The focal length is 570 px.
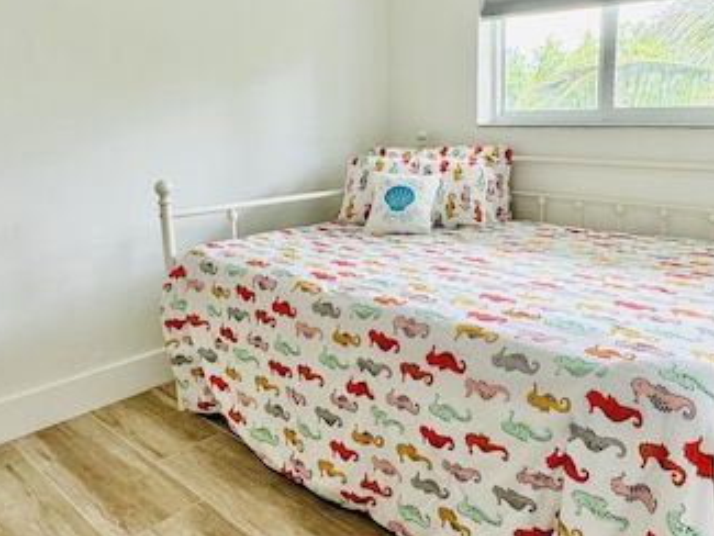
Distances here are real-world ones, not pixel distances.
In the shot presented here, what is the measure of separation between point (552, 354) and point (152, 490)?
1.31 m

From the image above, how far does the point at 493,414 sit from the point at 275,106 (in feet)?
6.26

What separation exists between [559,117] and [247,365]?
5.35ft

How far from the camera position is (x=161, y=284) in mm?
2528

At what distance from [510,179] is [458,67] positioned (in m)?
0.63

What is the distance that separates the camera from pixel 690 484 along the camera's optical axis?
88 centimetres

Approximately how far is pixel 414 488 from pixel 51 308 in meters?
1.51

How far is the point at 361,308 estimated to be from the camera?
4.97 feet

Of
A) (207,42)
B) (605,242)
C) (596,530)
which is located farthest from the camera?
(207,42)

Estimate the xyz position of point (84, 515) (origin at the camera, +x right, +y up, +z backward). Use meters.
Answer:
(-0.70, -0.66, -1.82)

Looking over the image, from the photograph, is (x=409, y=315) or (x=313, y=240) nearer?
(x=409, y=315)

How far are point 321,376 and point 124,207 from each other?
117 centimetres

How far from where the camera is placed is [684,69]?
6.46ft

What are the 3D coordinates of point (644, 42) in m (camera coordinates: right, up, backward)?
(1.17, 0.91, -2.06)

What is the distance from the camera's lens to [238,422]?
2.02 m

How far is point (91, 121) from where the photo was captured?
2.23 meters

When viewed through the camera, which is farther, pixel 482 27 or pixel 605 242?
pixel 482 27

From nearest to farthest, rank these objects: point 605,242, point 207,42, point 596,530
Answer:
point 596,530
point 605,242
point 207,42

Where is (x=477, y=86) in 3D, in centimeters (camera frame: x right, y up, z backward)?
(59, 87, -261)

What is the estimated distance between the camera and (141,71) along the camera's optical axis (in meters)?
2.30

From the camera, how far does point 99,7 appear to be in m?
2.17

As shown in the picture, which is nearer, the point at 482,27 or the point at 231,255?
the point at 231,255

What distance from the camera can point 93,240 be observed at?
2332 mm
